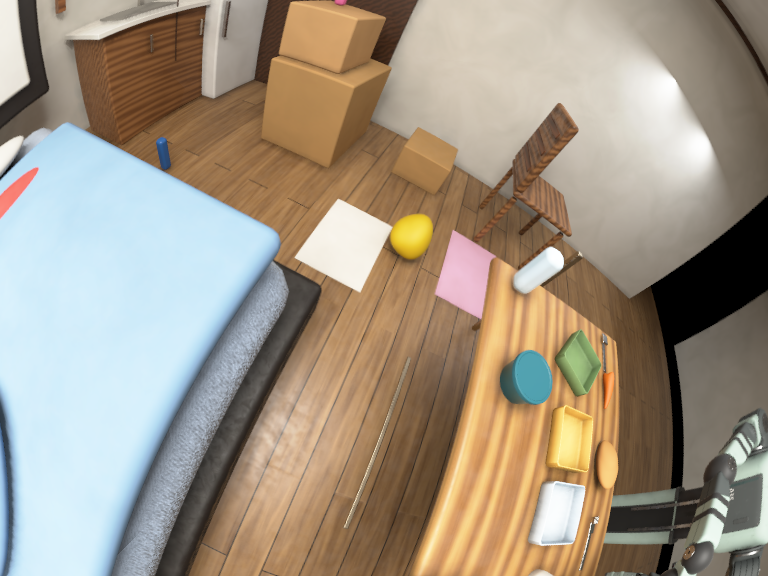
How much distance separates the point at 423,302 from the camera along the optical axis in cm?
151.6

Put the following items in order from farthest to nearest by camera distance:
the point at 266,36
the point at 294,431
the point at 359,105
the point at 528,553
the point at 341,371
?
the point at 266,36 > the point at 359,105 > the point at 341,371 > the point at 294,431 > the point at 528,553

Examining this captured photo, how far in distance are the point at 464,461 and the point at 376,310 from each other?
101.7cm

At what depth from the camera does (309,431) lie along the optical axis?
1.03 meters

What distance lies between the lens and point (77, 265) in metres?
0.42

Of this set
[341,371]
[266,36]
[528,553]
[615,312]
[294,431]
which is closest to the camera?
[528,553]

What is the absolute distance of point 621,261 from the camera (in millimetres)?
2324

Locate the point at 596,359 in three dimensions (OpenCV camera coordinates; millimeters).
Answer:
(545, 183, 604)

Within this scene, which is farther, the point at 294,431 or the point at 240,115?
the point at 240,115

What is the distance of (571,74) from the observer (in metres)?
1.37

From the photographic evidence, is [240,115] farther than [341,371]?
Yes

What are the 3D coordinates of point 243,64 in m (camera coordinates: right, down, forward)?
(-1.188, -1.890, 1.786)

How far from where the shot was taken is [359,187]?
177.0 centimetres

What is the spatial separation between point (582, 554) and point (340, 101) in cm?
201.4

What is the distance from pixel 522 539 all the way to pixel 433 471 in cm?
82.1

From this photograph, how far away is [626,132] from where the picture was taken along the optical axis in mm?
1470

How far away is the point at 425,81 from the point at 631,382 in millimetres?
3116

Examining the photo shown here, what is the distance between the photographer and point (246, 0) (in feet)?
4.08

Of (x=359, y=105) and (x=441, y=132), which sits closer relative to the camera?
(x=359, y=105)

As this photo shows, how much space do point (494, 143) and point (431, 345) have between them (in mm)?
1702

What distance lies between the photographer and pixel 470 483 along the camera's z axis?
39.2cm

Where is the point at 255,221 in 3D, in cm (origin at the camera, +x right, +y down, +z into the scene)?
(-31.7, -16.4, 66.8)

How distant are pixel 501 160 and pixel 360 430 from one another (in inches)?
86.82
